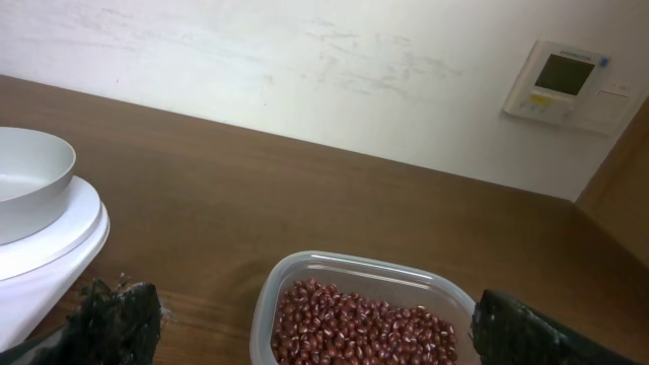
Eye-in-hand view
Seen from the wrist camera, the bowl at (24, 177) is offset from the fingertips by 26.9 cm left.
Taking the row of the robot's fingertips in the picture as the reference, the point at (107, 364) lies below it.
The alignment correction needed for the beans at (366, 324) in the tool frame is 3.2 cm right and 11.9 cm down.
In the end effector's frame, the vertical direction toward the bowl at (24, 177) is down.
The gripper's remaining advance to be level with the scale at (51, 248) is 13.3 cm.
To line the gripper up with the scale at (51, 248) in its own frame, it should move 20.9 cm left and 8.0 cm down.
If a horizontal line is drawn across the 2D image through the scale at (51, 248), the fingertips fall below it.
